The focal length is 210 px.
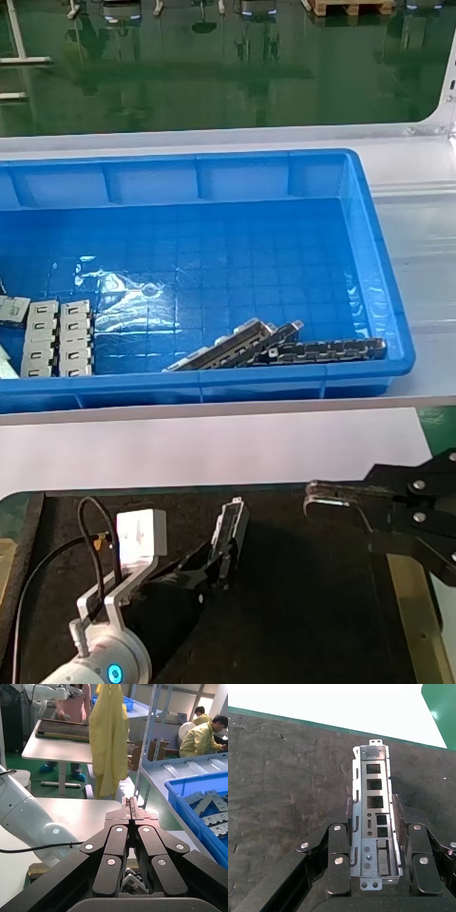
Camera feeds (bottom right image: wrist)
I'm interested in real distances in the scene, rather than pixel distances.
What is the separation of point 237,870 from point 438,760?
26.5cm

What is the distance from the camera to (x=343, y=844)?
0.106m

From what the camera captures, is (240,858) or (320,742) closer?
(240,858)

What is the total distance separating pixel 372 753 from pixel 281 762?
80 mm

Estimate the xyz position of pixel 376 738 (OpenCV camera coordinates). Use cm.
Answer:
(4.3, -7.4, 25.3)

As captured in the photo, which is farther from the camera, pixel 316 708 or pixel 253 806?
pixel 316 708

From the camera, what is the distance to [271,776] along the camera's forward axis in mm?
176

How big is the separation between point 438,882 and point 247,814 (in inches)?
5.19

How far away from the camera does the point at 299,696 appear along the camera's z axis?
0.265 m

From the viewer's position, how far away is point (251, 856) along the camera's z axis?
141mm

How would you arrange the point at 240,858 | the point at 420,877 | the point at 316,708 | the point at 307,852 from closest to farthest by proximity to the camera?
1. the point at 420,877
2. the point at 307,852
3. the point at 240,858
4. the point at 316,708

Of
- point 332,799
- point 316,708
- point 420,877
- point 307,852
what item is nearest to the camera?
point 420,877

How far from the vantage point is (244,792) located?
16.2cm

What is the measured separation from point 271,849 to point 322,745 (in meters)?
0.114

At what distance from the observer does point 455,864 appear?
0.305 feet

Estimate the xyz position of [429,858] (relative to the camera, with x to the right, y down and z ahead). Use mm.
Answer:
(40, 28, 91)

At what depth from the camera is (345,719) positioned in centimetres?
28.4

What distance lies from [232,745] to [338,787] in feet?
0.310

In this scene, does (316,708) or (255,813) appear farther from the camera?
(316,708)

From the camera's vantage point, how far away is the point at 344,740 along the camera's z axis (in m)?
0.230

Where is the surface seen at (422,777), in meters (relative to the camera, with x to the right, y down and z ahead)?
(0.099, -0.025, 0.247)

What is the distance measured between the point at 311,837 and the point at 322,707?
211 mm

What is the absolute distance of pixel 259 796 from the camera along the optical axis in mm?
164
